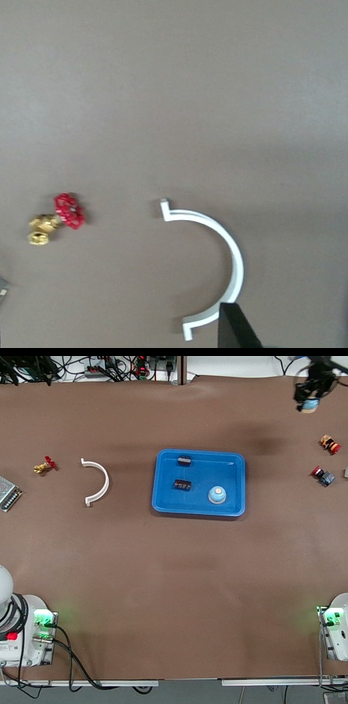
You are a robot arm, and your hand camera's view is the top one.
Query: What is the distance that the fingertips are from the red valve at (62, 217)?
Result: roughly 320 millimeters
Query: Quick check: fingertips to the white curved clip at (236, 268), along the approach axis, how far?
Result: roughly 323 millimeters
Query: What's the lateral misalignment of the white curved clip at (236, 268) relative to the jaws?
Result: right by 149 millimeters
